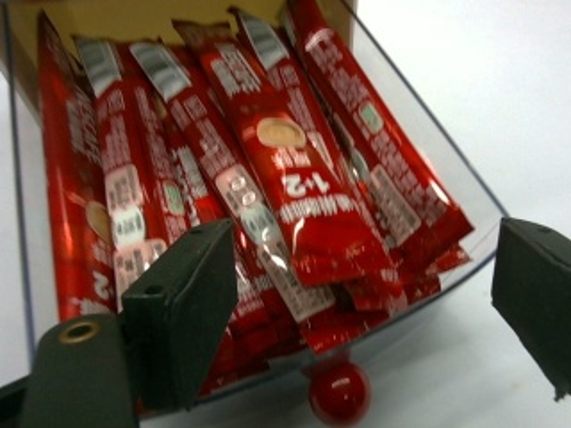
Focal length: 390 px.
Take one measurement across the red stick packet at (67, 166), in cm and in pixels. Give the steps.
Physical size ≈ 1.7 cm
Edges: (47, 168), (100, 163)
Size in pixels = sqrt((100 - 47)^2 + (168 - 163)^2) = 53 px
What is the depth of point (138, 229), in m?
0.111
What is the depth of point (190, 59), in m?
0.158
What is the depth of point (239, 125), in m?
0.124
